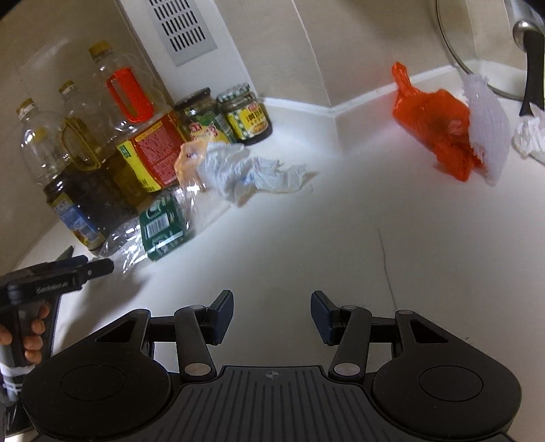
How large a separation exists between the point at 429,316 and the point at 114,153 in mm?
454

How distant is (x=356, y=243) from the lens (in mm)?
196

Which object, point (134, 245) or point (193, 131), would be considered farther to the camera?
point (193, 131)

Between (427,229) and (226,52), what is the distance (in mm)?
426

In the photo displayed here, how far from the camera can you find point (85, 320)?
0.26 meters

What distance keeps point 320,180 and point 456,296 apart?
0.19 meters

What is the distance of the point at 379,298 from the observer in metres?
0.16

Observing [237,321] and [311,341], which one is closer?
[311,341]

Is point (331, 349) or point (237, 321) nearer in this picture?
point (331, 349)

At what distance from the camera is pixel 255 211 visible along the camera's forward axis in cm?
27.6

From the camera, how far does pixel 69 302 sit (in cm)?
30.3

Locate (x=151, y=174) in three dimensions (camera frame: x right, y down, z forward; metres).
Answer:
(-0.186, -0.092, 0.359)

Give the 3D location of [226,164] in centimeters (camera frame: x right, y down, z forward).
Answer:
(-4.7, -7.3, 26.0)

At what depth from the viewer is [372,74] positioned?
10.27 inches

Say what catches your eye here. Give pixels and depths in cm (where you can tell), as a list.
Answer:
- white countertop [340,245]: 20.1 cm
- white slotted vent grille [184,27]: 31.2 cm
- black handle [532,71]

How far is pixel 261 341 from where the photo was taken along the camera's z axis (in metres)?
0.17

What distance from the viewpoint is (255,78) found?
39.3 cm

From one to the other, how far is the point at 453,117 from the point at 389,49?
148mm
